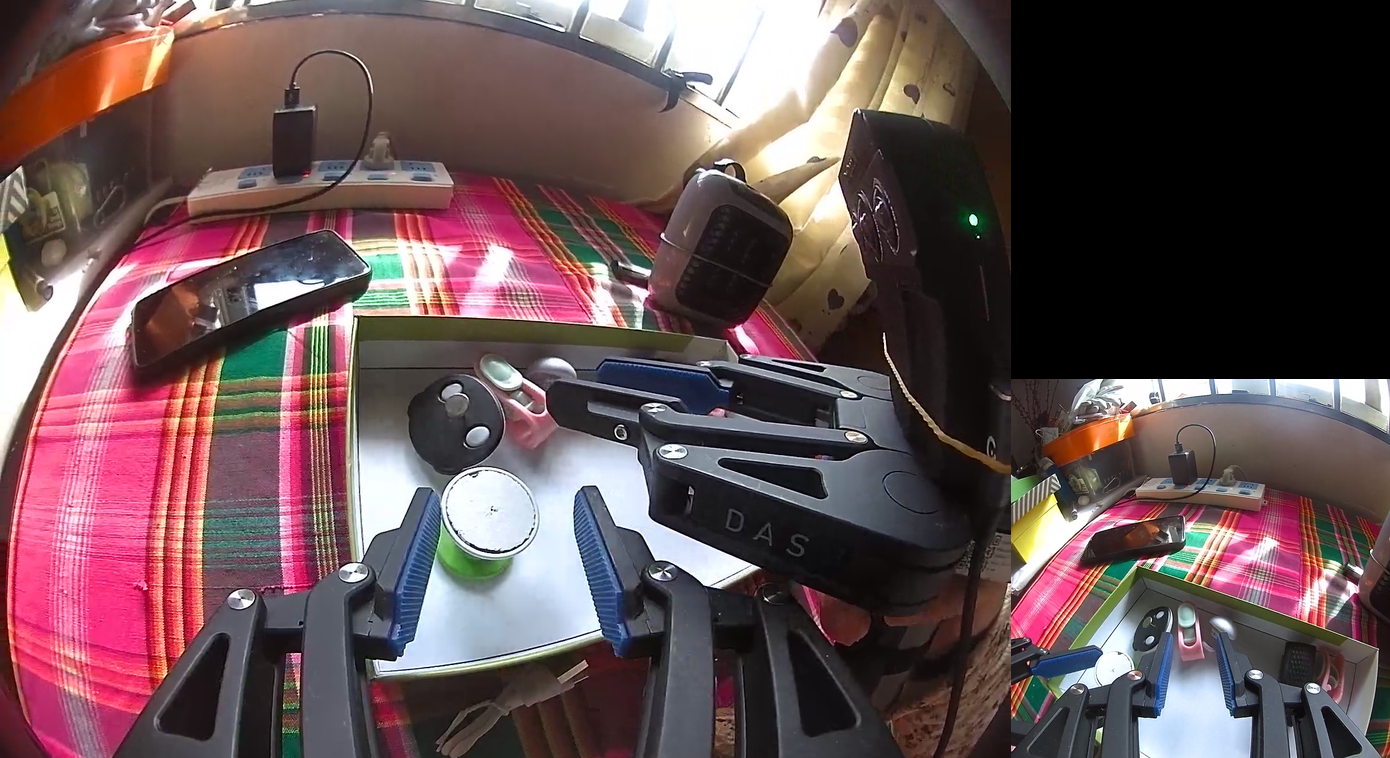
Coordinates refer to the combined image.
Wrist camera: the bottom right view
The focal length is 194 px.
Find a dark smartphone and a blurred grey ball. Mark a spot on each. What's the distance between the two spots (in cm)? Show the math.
Dark smartphone: at (1136, 539), depth ≈ 26.0 cm
Blurred grey ball: at (1222, 624), depth ≈ 14.7 cm
Offset across the image ≈ 14.2 cm
Depth offset = 26.0 − 14.7 = 11.3 cm
Straight-line distance = √(offset across the image² + depth offset²) = √(14.2² + 11.3²) = 18.1 cm
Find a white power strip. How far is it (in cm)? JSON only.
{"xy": [1204, 491], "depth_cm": 30.9}
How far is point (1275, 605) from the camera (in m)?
0.181
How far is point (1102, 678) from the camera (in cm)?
12.1
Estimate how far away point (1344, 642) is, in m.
0.116
